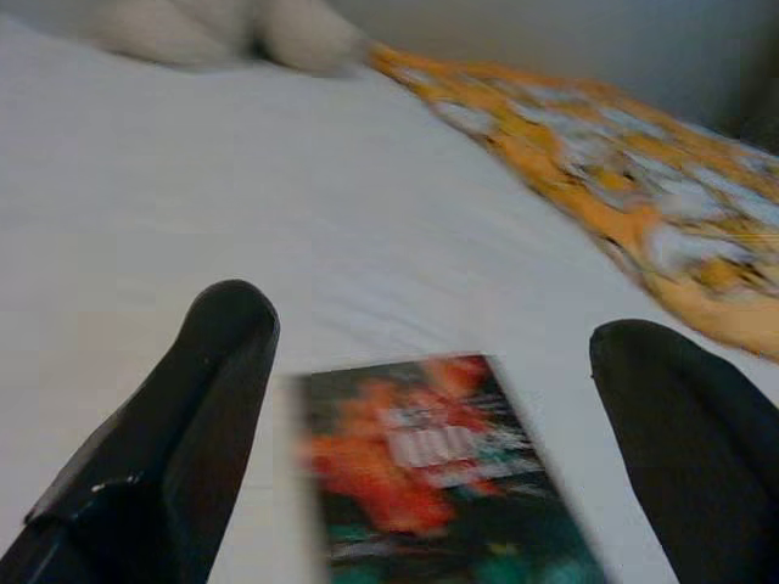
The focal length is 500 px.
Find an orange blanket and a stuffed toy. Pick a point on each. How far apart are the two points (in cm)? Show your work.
Orange blanket: pixel (670, 195), depth: about 71.3 cm
Stuffed toy: pixel (304, 35), depth: about 93.8 cm
Gap across the image: about 66.3 cm
Depth gap = 93.8 - 71.3 = 22.5 cm
Total distance = sqrt(gap across the image^2 + depth gap^2) = sqrt(66.3^2 + 22.5^2) = 70.0 cm
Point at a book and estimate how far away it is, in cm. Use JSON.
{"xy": [436, 493], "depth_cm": 28.0}
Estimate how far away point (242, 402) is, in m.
0.083
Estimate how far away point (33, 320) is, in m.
0.347
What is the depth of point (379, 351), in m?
0.375
